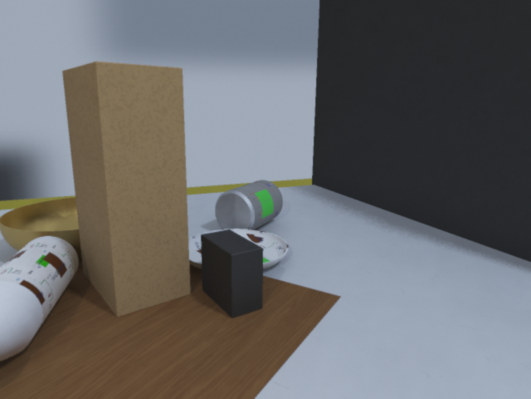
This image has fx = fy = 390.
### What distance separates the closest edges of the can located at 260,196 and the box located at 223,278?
15 centimetres.

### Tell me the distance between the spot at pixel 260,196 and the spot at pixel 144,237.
27 centimetres.

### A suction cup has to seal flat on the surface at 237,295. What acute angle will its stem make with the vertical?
90 deg.

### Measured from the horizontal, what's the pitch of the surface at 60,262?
59 deg.

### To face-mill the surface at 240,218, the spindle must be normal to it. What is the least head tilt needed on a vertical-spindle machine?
90 deg.

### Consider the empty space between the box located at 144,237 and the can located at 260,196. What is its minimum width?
14 centimetres.

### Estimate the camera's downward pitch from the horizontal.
14 deg.

